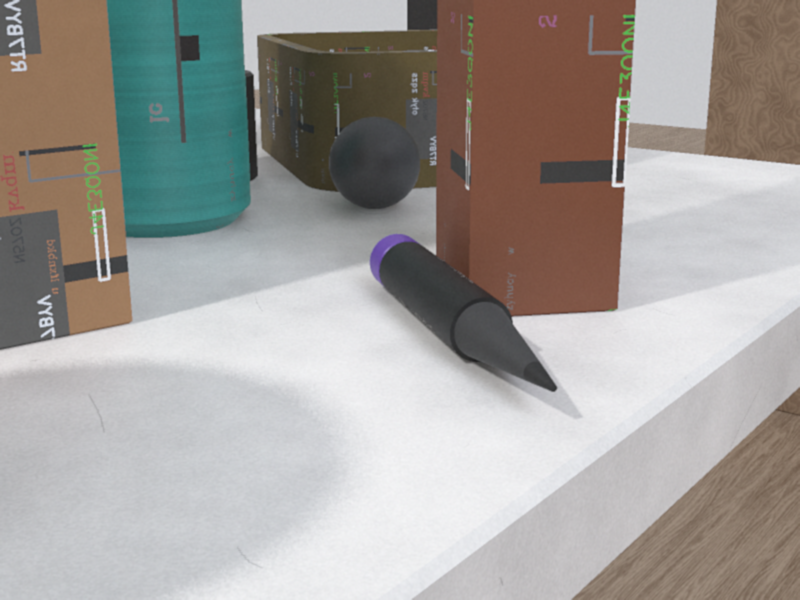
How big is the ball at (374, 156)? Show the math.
Actual size ≈ 3.2 cm
Edges: (374, 117), (374, 208)
Apparent size = 208 − 117 = 91 px
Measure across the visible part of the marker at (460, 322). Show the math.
Actual size ≈ 1.4 cm
Edges: (444, 341), (487, 293)
Apparent size = √((487 − 444)² + (341 − 293)²) = 64 px
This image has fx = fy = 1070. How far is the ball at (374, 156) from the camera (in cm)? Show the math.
Distance = focal length × actual size / apparent size = 1070 × 3.2 / 91 = 37.6 cm
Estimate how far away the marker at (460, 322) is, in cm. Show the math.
Distance = focal length × actual size / apparent size = 1070 × 1.4 / 64 = 23.4 cm
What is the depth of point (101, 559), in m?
0.162
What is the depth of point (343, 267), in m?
0.318
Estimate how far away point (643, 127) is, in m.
4.984
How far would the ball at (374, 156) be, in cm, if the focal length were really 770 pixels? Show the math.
Distance = focal length × actual size / apparent size = 770 × 3.2 / 91 = 27.1 cm
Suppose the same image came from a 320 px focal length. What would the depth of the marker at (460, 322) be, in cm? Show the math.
Distance = focal length × actual size / apparent size = 320 × 1.4 / 64 = 7.0 cm
